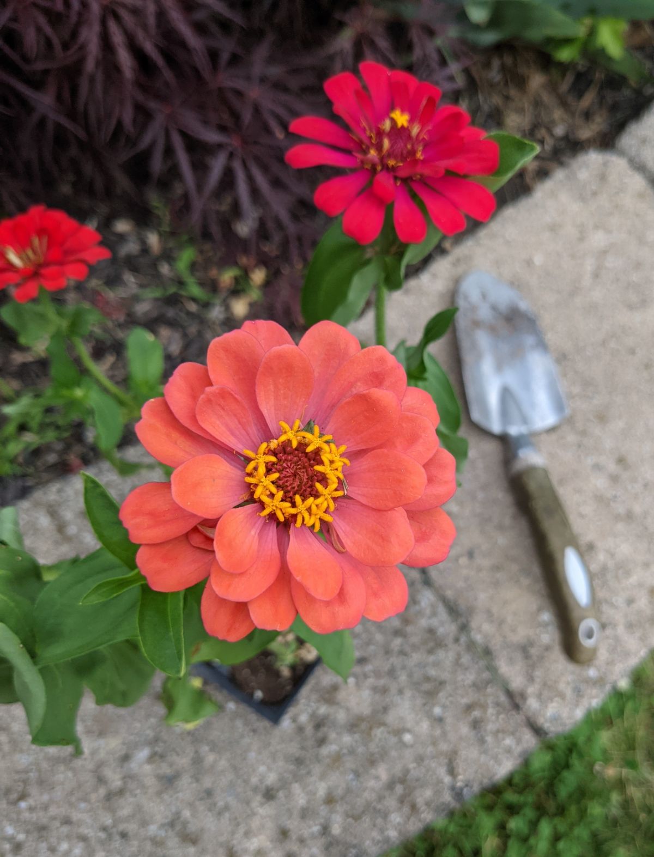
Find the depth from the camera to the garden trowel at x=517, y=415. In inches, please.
24.7 inches.
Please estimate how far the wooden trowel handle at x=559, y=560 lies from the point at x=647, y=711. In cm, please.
15.4 centimeters.
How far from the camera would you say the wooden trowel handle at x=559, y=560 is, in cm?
60.2 centimeters.
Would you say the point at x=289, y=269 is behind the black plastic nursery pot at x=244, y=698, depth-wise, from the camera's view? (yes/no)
Yes.
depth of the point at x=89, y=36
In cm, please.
51.4 centimeters.
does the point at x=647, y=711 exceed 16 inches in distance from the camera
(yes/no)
Yes.
